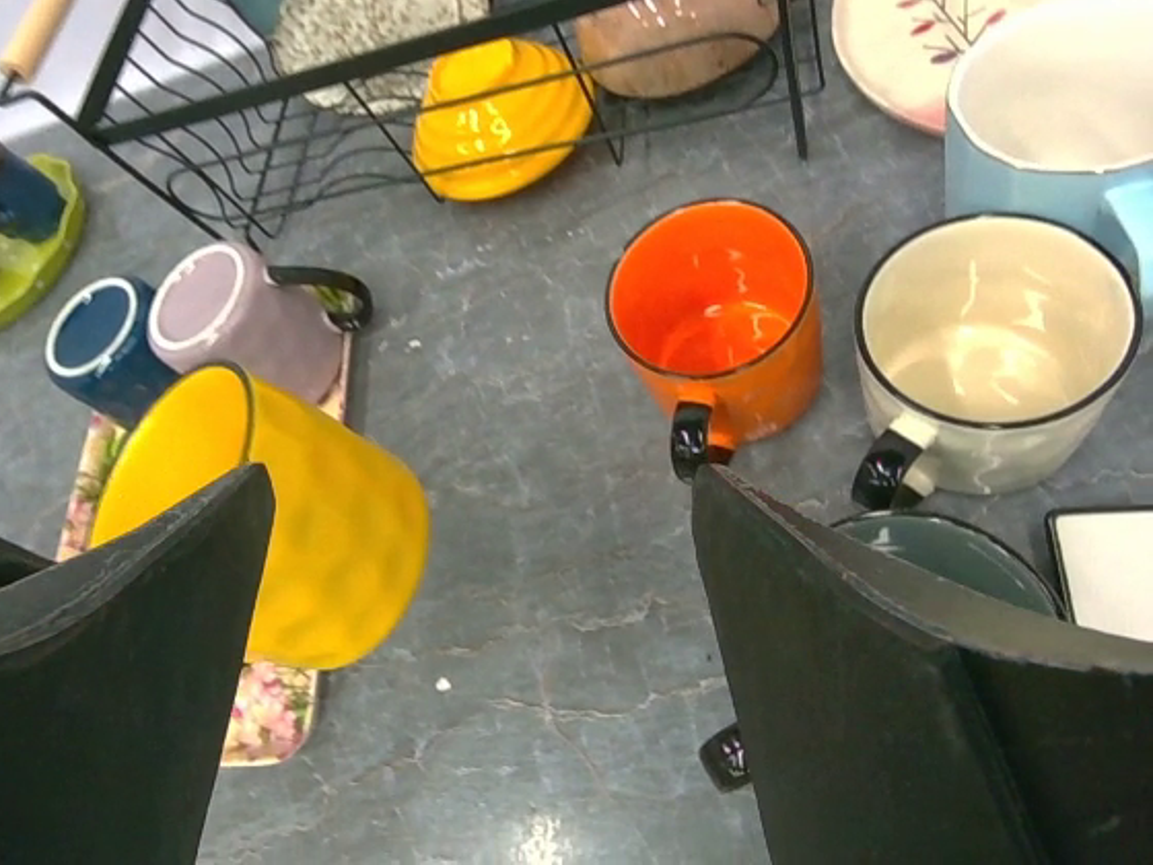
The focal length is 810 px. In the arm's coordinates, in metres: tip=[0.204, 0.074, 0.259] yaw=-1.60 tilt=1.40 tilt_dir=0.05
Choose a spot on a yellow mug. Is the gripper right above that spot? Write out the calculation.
Yellow mug: at (344, 557)
Where the gripper would land: (723, 677)
Gap right in the picture: about -0.086 m
Gap up in the picture: about 0.019 m
Picture right, in the arm's axes = (cos(yaw), sin(yaw)) = (cos(-1.60), sin(-1.60)) = (-0.029, -1.000)
Picture up, in the arm's axes = (-sin(yaw), cos(yaw)) = (1.000, -0.029)
Move = gap right * picture right + gap up * picture up = -0.086 * (-0.029, -1.000) + 0.019 * (1.000, -0.029) = (0.021, 0.085) m
Target = tip + move = (0.204, 0.074) + (0.021, 0.085) = (0.225, 0.159) m
Length of the move = sqrt(0.021^2 + 0.085^2) = 0.088 m
Lined up (within 0.02 m)? 0.088 >= 0.02, so no
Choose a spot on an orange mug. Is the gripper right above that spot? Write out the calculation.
Orange mug: at (711, 307)
Where the gripper would land: (723, 677)
Gap right in the picture: about 0.022 m
Gap up in the picture: about 0.174 m
Picture right, in the arm's axes = (cos(yaw), sin(yaw)) = (cos(-1.60), sin(-1.60)) = (-0.029, -1.000)
Picture up, in the arm's axes = (-sin(yaw), cos(yaw)) = (1.000, -0.029)
Move = gap right * picture right + gap up * picture up = 0.022 * (-0.029, -1.000) + 0.174 * (1.000, -0.029) = (0.173, -0.027) m
Target = tip + move = (0.204, 0.074) + (0.173, -0.027) = (0.377, 0.047) m
Length of the move = sqrt(0.173^2 + (-0.027)^2) = 0.175 m
Lined up (within 0.02 m)? 0.175 >= 0.02, so no
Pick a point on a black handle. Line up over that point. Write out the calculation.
Black handle: at (344, 297)
Where the gripper would land: (723, 677)
Gap right in the picture: about -0.196 m
Gap up in the picture: about 0.234 m
Picture right, in the arm's axes = (cos(yaw), sin(yaw)) = (cos(-1.60), sin(-1.60)) = (-0.029, -1.000)
Picture up, in the arm's axes = (-sin(yaw), cos(yaw)) = (1.000, -0.029)
Move = gap right * picture right + gap up * picture up = -0.196 * (-0.029, -1.000) + 0.234 * (1.000, -0.029) = (0.240, 0.189) m
Target = tip + move = (0.204, 0.074) + (0.240, 0.189) = (0.444, 0.263) m
Length of the move = sqrt(0.240^2 + 0.189^2) = 0.305 m
Lined up before the move (within 0.02 m)? 0.305 >= 0.02, so no
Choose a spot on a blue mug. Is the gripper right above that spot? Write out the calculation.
Blue mug: at (103, 361)
Where the gripper would land: (723, 677)
Gap right in the picture: about -0.317 m
Gap up in the picture: about 0.184 m
Picture right, in the arm's axes = (cos(yaw), sin(yaw)) = (cos(-1.60), sin(-1.60)) = (-0.029, -1.000)
Picture up, in the arm's axes = (-sin(yaw), cos(yaw)) = (1.000, -0.029)
Move = gap right * picture right + gap up * picture up = -0.317 * (-0.029, -1.000) + 0.184 * (1.000, -0.029) = (0.193, 0.312) m
Target = tip + move = (0.204, 0.074) + (0.193, 0.312) = (0.397, 0.386) m
Length of the move = sqrt(0.193^2 + 0.312^2) = 0.367 m
Lined up (within 0.02 m)? 0.367 >= 0.02, so no
